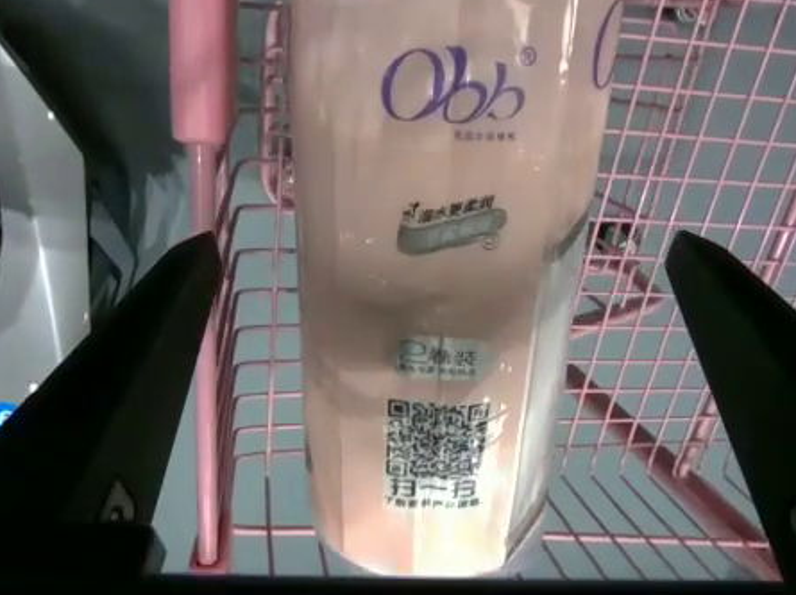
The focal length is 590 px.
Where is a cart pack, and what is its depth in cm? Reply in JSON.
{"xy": [433, 310], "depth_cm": 13.7}
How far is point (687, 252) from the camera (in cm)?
12.0
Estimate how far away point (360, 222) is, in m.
0.133
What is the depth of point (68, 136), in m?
0.615
